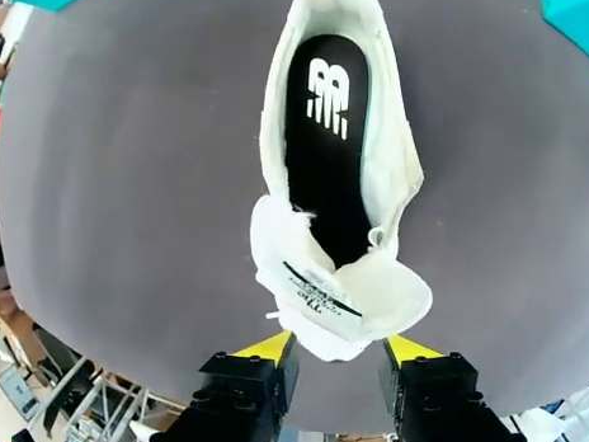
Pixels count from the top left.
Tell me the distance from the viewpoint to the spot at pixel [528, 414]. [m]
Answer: approx. 0.939 m
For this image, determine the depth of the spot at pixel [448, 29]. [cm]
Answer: approx. 17.9 cm
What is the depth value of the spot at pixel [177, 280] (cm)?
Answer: approx. 27.6 cm
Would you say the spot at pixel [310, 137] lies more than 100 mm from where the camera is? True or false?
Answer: true
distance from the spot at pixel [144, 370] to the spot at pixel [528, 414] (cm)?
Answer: approx. 225.3 cm
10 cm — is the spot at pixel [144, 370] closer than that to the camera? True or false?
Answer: false
